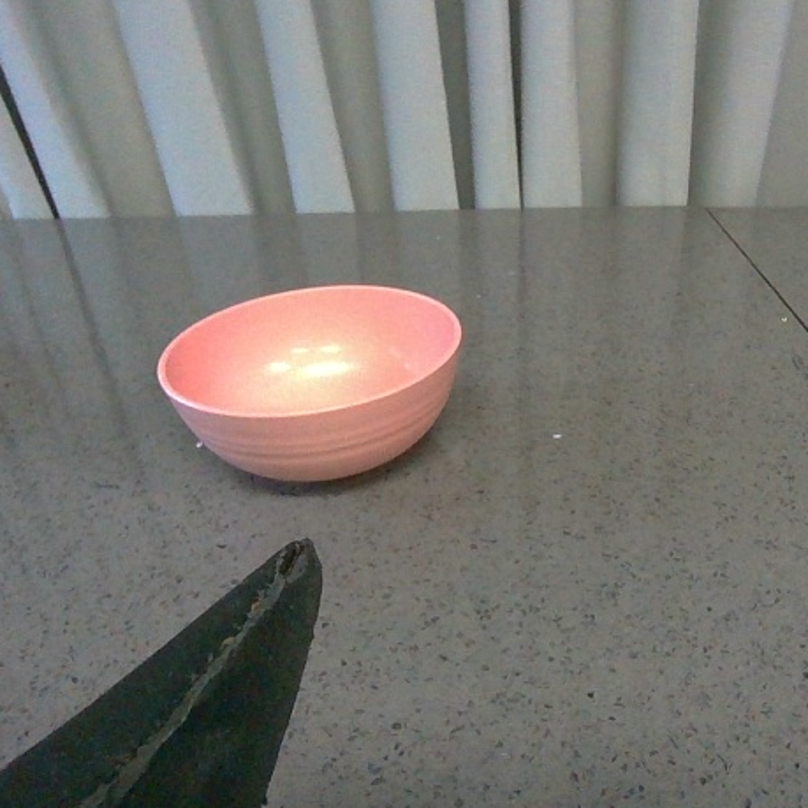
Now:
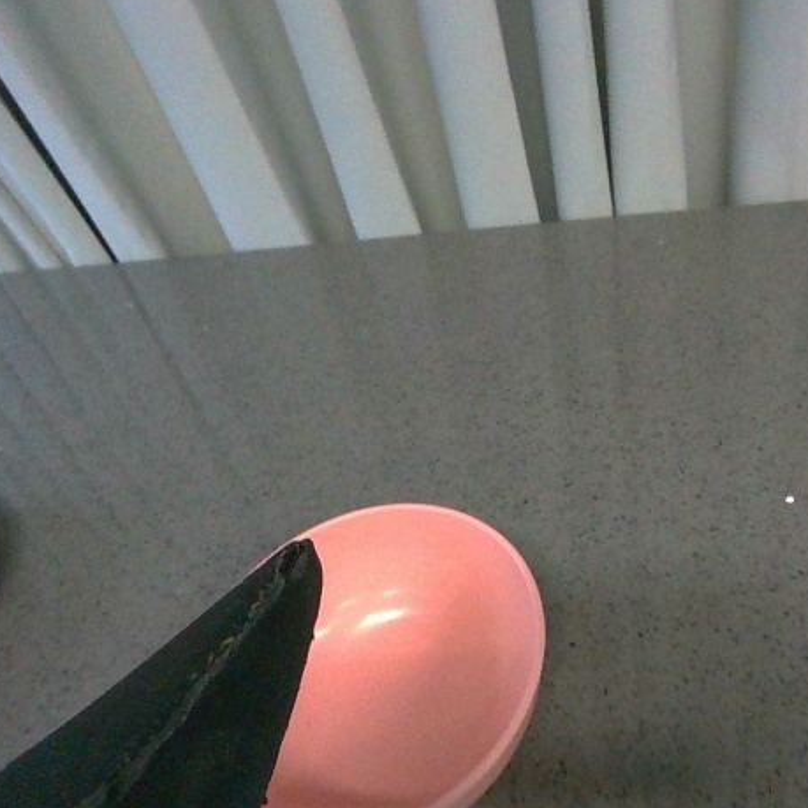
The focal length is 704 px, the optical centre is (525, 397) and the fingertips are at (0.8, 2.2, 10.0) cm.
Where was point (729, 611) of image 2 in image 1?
[604, 391]
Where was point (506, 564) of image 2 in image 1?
[433, 310]
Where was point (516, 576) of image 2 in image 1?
[440, 316]
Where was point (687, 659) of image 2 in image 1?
[571, 412]
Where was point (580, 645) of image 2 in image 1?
[484, 407]
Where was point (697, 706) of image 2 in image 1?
[578, 433]
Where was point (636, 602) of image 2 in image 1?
[531, 387]
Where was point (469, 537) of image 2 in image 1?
[400, 304]
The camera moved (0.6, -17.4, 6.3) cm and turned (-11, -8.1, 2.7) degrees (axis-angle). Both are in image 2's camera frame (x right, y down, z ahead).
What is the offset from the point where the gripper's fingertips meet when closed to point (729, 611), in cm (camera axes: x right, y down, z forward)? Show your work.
In image 1: (604, 391)
Lens distortion: small
With the camera's turn undone = (604, 391) rotated by (11, 8.1, -2.7) degrees = (707, 245)
Shift in y = 245 - 611 = -366 px
Pixels from centre = 245 - 397 = -152 px
Depth = (focal length × move down - pixels from centre × move ahead) / shift = (704 × (-17.4) - (-152) × 6.3) / (-366) = (-12249.6 - (-957.6)) / (-366) = -11292 / (-366) = 30.9 cm
Right of the camera = (x - centre x) × depth / focal length = (729 - 525) × 30.9 / 704 = 9.0 cm
Down from the camera = (y - centre y) × depth / focal length = (611 - 397) × 30.9 / 704 = 9.4 cm
Offset = (right, down, depth) - fingertips = (9.0, 9.4, 30.9) - (0.8, 2.2, 10.0) = (8.2, 7.2, 20.9) cm
If I closed now, would that point be between the fingertips? no
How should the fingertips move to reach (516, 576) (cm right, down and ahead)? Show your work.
In image 1: (440, 316)
Lens distortion: small
With the camera's turn undone = (440, 316) rotated by (11, 8.1, -2.7) degrees = (532, 177)
Shift in y = 177 - 576 = -399 px
Pixels from centre = 177 - 397 = -220 px
Depth = (focal length × move down - pixels from centre × move ahead) / shift = (704 × (-17.4) - (-220) × 6.3) / (-399) = (-12249.6 - (-1386)) / (-399) = -10863.6 / (-399) = 27.2 cm
Right of the camera = (x - centre x) × depth / focal length = (516 - 525) × 27.2 / 704 = -0.3 cm
Down from the camera = (y - centre y) × depth / focal length = (576 - 397) × 27.2 / 704 = 6.9 cm
Offset = (right, down, depth) - fingertips = (-0.3, 6.9, 27.2) - (0.8, 2.2, 10.0) = (-1.1, 4.7, 17.2) cm
If I closed now, would that point be between the fingertips? no
